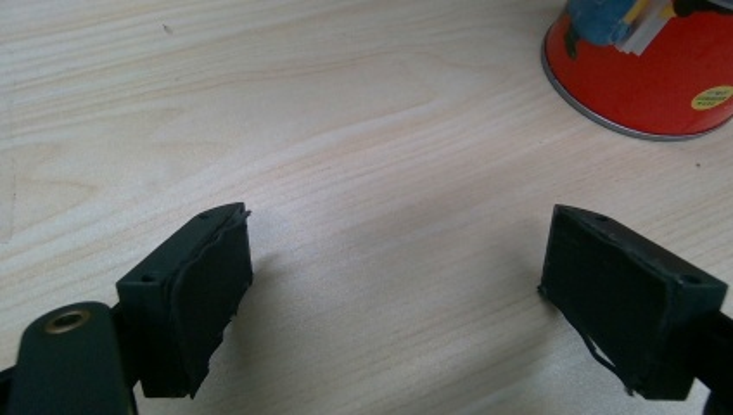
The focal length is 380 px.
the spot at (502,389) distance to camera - 0.090 meters.
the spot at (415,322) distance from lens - 0.097 meters.
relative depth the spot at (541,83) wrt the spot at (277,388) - 0.048 meters.
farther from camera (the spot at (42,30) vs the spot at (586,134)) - The spot at (42,30).
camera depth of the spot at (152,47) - 0.145 meters.
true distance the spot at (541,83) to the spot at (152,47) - 0.149 meters.
